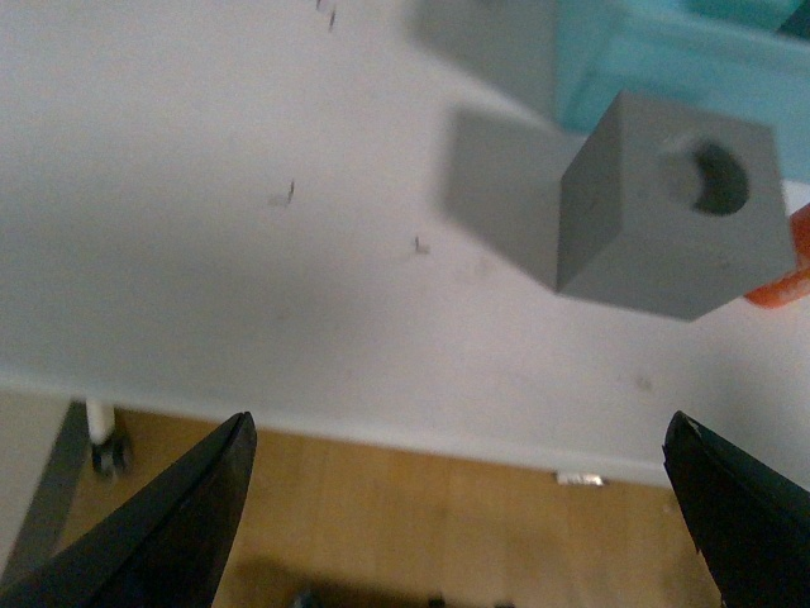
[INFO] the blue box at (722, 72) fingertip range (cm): 29.4
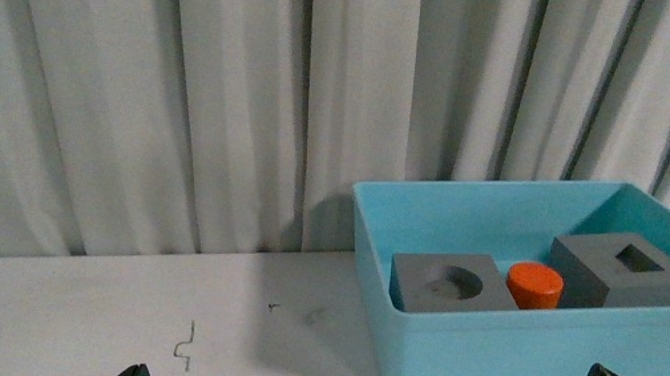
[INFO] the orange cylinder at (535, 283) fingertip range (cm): 41.0
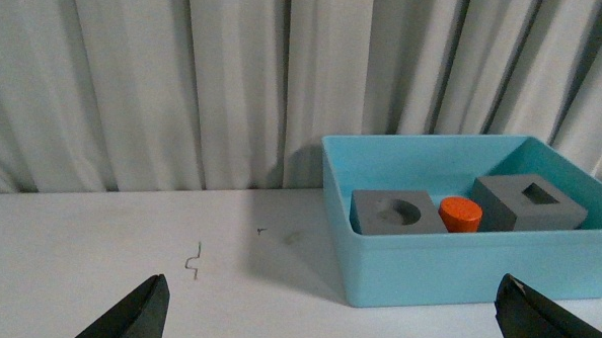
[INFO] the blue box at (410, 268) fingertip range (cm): 31.9
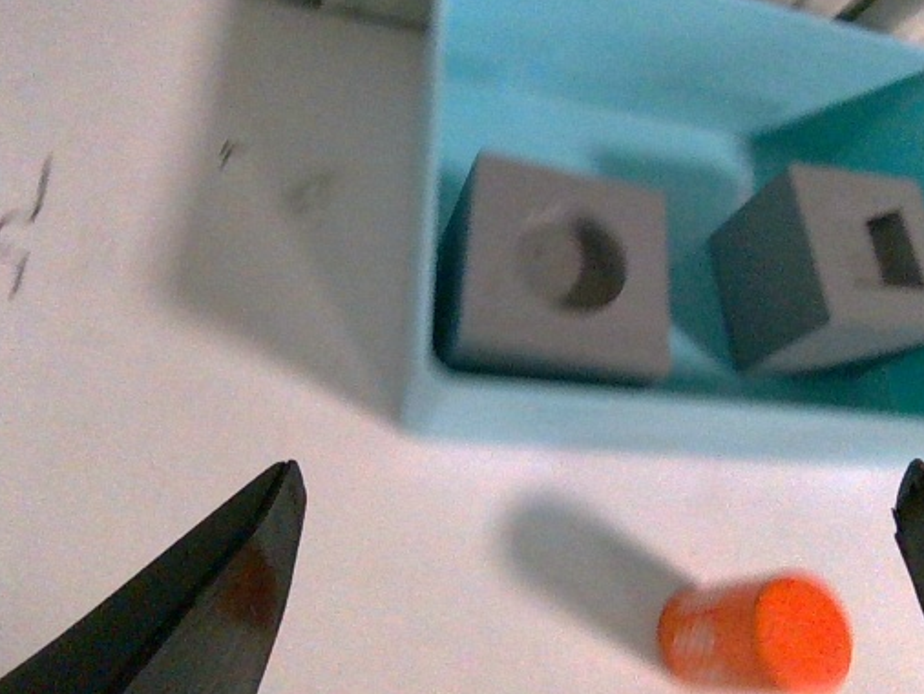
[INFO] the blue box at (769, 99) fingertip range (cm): 41.1
